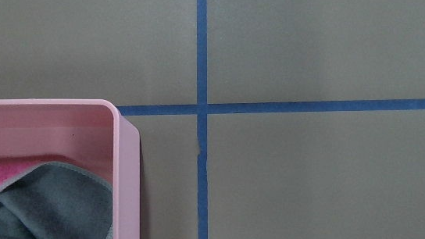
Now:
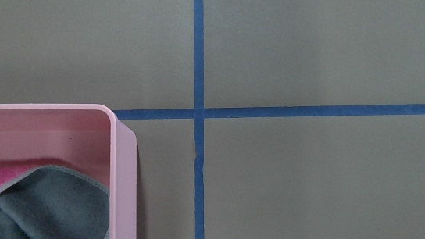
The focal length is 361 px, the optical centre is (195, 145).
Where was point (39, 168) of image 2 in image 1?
[42, 164]
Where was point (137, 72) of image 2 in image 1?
[139, 67]
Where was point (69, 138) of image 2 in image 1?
[72, 134]
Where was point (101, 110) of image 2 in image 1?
[104, 105]
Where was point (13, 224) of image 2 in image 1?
[16, 220]
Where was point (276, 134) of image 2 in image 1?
[280, 130]
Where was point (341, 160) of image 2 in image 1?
[346, 156]
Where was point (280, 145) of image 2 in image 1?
[284, 141]
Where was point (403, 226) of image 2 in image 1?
[408, 223]
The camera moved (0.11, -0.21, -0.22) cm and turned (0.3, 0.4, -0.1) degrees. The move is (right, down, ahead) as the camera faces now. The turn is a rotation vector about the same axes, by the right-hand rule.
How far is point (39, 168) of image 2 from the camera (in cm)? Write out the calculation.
Same point in image 1: (42, 164)
Lens distortion: small
With the camera's turn undone = (42, 164) rotated by (-0.3, -0.4, 0.1) degrees = (39, 166)
Shift in y = 166 - 168 = -2 px, too small to triangulate
Depth ≈ 36.2 cm
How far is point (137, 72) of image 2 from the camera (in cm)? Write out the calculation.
Same point in image 1: (139, 67)
Lens distortion: small
With the camera's turn undone = (139, 67) rotated by (-0.3, -0.4, 0.1) degrees = (137, 69)
Shift in y = 69 - 72 = -3 px, too small to triangulate
Depth ≈ 37.5 cm
